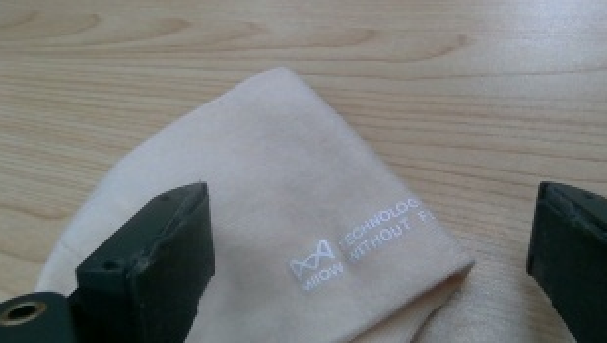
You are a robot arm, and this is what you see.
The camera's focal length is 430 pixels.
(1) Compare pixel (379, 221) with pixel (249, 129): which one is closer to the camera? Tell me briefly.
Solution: Pixel (379, 221) is closer.
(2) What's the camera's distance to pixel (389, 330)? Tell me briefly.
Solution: Depth: 9.3 cm.
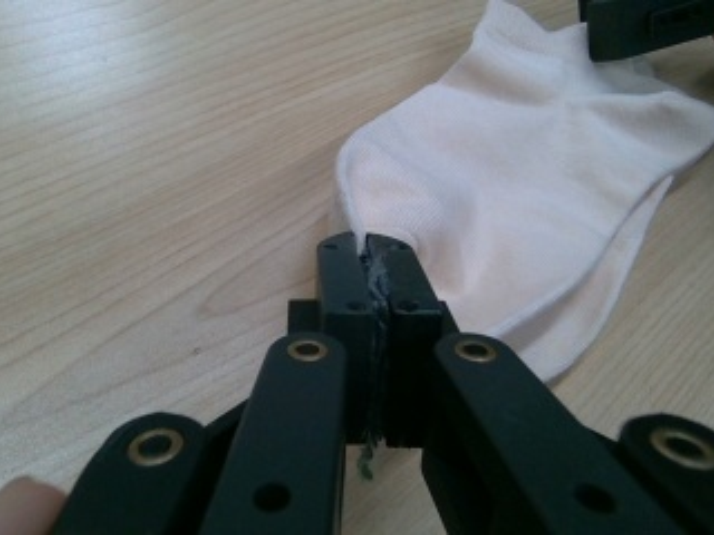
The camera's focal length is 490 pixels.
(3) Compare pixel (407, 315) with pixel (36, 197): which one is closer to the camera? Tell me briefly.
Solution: Pixel (407, 315) is closer.
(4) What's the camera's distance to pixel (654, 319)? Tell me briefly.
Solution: Depth: 16.3 cm.
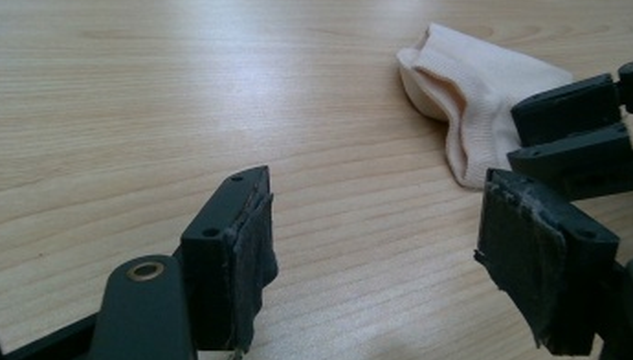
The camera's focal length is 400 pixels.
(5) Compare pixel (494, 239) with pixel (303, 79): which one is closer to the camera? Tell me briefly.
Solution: Pixel (494, 239) is closer.
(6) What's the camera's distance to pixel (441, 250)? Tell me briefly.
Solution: Depth: 14.3 cm.
